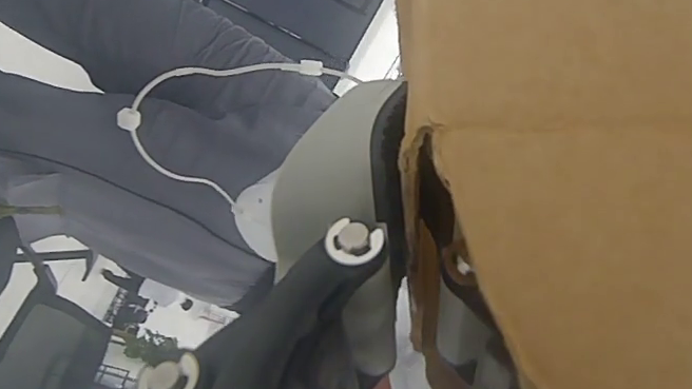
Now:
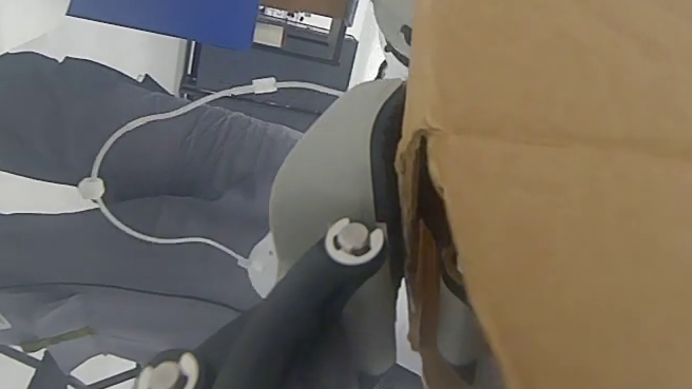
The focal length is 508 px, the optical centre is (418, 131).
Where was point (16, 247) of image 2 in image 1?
[8, 110]
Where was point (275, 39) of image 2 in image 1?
out of view
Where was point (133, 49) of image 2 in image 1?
out of view
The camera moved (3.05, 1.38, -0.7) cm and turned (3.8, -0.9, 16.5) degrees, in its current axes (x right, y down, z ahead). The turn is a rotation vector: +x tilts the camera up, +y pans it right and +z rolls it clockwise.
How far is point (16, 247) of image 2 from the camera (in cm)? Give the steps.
Match in image 1: (8, 110)
Lens distortion: too large to triangulate
Depth by eye: about 71.5 cm
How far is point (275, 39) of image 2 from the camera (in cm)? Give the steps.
Match in image 1: out of view, so can't triangulate
Depth by eye: about 214.9 cm
